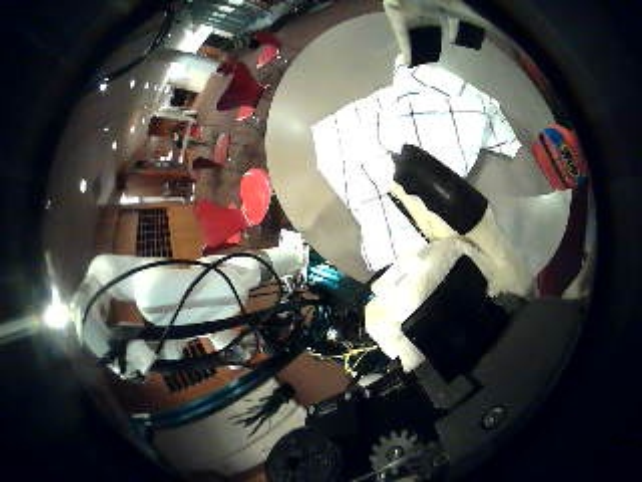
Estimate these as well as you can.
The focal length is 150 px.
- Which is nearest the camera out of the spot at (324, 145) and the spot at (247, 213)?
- Going with the spot at (324, 145).
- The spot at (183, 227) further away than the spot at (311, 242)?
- yes
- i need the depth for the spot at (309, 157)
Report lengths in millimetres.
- Maybe 365 mm.
